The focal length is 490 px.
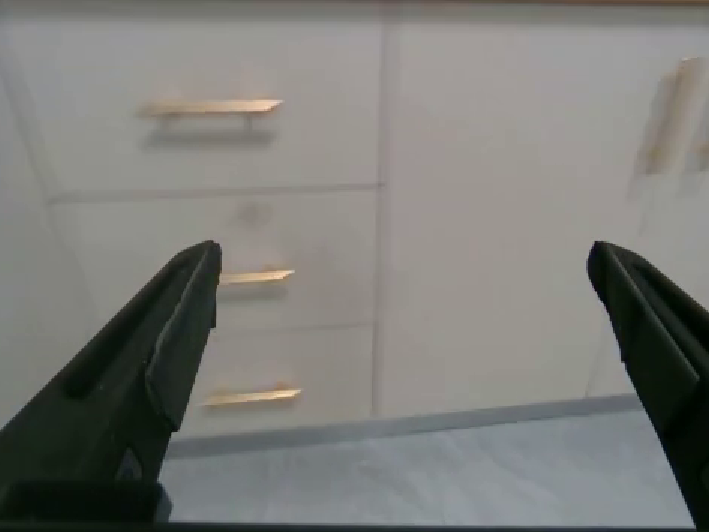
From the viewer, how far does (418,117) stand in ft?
1.936

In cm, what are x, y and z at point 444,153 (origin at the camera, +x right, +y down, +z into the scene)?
(11.5, -14.3, 61.8)

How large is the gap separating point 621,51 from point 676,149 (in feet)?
0.577

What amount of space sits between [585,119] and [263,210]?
42.5 cm

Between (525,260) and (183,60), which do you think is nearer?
(183,60)

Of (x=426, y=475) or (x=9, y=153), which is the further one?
(x=426, y=475)

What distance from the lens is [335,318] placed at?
2.391 ft

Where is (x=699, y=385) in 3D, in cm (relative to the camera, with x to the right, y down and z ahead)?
(5.8, 2.0, 8.0)

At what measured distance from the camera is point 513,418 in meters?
0.973

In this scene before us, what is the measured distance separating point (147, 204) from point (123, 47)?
6.95 inches

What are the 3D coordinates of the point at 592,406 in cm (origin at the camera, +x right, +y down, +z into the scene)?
(48.9, 28.9, 98.6)

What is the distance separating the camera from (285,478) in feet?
2.838

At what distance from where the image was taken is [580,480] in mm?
877

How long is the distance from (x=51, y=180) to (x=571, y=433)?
0.979 meters

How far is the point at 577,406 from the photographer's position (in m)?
0.976

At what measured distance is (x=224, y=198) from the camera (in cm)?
61.1

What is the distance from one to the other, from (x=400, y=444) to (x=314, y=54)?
0.706 metres

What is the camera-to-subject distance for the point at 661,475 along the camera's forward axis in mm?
886

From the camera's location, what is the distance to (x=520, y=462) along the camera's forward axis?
35.77 inches

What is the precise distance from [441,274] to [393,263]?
0.077 m

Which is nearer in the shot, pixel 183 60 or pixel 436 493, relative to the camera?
pixel 183 60
